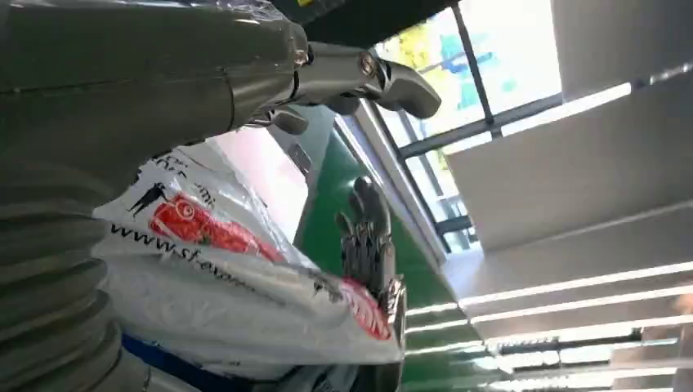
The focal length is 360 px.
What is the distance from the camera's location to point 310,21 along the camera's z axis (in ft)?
1.078

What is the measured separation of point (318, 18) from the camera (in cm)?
32.7

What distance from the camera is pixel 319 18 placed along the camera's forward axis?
327 mm
